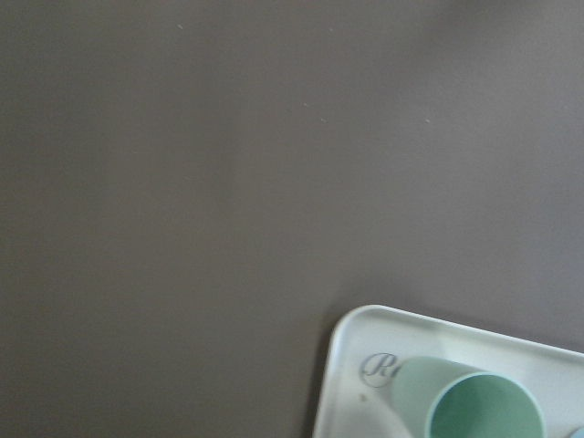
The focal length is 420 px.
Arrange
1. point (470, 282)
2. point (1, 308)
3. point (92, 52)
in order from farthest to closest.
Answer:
point (470, 282) → point (92, 52) → point (1, 308)

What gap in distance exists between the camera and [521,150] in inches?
14.54

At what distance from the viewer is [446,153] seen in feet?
1.180

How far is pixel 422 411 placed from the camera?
26.2 centimetres

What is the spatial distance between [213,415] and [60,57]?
298 millimetres

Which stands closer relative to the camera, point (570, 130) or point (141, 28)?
point (141, 28)

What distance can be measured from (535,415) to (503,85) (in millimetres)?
265

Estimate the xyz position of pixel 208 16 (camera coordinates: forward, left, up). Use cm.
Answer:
(34.2, 6.8, 16.5)

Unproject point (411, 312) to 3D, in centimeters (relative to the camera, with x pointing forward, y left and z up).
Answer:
(34.4, -9.7, -7.4)

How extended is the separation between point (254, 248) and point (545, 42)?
318mm

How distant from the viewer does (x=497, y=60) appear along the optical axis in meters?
0.371

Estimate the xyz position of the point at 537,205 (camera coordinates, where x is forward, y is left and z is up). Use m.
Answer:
(0.367, -0.212, 0.014)

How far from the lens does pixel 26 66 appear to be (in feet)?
1.057

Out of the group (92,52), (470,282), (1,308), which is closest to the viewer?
(1,308)

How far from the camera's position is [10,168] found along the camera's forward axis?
0.315 m

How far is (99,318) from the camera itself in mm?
315

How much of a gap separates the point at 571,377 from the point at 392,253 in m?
0.187

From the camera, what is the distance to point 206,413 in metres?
0.319

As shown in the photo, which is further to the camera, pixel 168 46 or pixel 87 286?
pixel 168 46

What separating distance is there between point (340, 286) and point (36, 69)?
28.8 cm

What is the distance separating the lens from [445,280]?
351 mm

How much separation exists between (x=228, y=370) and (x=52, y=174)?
0.652ft
